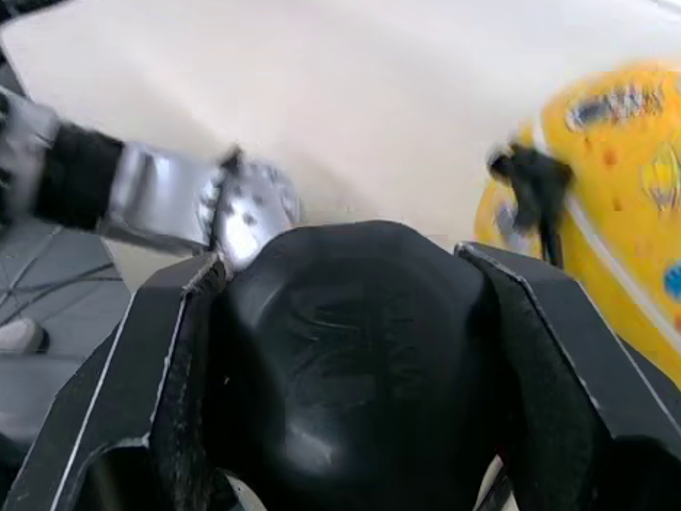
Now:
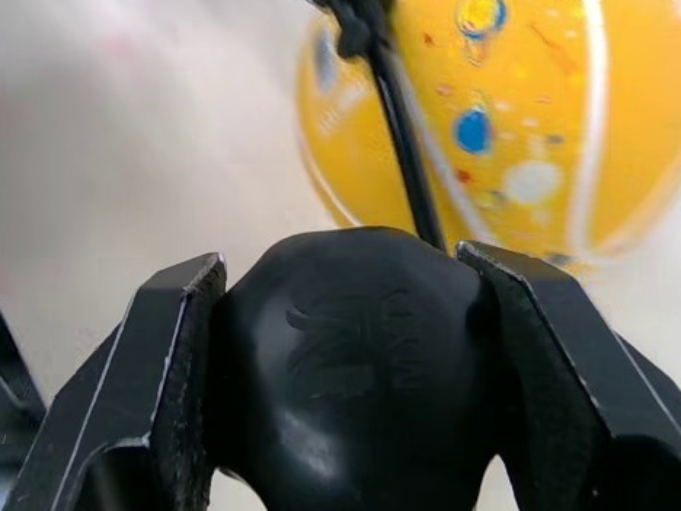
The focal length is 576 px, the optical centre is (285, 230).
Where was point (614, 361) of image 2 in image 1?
on the gripper
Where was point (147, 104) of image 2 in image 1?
hidden
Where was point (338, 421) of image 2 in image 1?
on the gripper
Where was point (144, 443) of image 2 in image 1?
on the gripper
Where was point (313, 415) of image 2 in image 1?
on the gripper
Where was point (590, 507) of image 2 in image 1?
on the gripper
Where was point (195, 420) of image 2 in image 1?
on the gripper
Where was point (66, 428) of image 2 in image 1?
on the gripper
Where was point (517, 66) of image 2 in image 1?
out of view
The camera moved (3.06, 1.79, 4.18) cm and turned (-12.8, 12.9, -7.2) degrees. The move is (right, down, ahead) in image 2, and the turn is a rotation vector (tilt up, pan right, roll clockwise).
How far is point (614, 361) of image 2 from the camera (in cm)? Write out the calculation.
Same point in image 1: it moves with the camera, so can't triangulate
Depth by eye ~ 6.2 cm
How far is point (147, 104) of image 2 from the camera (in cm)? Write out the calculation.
Same point in image 1: hidden, so can't triangulate
Depth by eye ~ 34.7 cm
